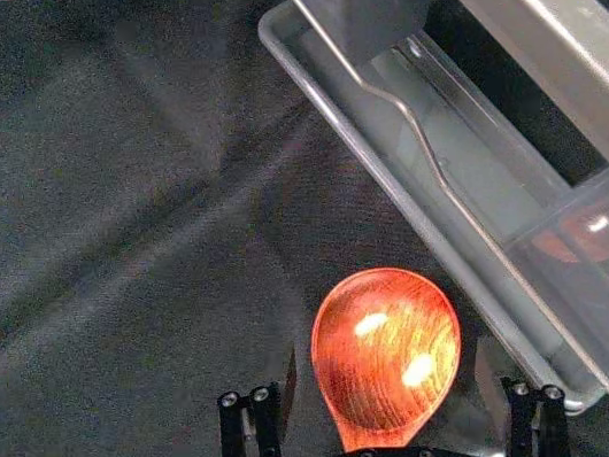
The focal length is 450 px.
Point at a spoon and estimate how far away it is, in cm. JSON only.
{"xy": [385, 353], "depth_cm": 18.8}
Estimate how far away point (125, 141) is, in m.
0.24
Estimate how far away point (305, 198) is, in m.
0.22
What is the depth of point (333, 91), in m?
0.23
